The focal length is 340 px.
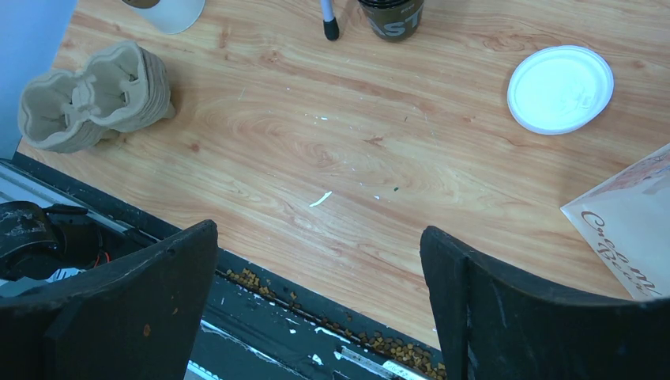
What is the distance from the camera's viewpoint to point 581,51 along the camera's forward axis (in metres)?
0.349

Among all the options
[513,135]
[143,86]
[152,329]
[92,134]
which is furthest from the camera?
[92,134]

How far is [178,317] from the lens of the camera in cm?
11.1

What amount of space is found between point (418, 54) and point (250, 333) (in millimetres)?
417

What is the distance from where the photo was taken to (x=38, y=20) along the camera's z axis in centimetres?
60.2

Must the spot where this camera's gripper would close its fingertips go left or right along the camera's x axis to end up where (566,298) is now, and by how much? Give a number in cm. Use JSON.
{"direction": "right", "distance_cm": 5.2}

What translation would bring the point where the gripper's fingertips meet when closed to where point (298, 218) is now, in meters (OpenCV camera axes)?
(-0.037, 0.022, 0.291)

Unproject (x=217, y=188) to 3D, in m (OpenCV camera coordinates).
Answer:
(-0.160, 0.000, 0.477)

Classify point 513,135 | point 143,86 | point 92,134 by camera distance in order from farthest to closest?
1. point 92,134
2. point 143,86
3. point 513,135

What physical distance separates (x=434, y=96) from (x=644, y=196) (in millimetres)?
235

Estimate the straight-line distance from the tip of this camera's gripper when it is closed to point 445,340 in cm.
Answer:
6.6

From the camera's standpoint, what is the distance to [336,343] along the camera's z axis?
1.338 ft

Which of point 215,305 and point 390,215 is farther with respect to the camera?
point 215,305

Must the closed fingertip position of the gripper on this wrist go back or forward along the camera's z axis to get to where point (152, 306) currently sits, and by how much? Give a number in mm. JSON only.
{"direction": "back", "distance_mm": 53}

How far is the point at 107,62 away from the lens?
18.05 inches

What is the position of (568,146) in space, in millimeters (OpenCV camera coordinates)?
(262, -45, 371)

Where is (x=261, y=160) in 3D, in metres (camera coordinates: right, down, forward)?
(-0.096, -0.038, 0.465)

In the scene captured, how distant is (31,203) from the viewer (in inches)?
16.53

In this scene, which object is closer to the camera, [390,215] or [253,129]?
[390,215]

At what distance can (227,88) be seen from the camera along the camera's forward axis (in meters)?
0.494

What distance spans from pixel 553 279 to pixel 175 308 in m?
0.385

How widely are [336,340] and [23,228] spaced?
0.391 m

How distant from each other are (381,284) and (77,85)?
0.506m

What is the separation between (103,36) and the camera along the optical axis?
22.50 inches

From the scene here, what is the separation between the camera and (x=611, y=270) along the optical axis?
34.4 centimetres

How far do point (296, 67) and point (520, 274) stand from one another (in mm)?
437

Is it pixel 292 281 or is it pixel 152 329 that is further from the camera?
pixel 292 281
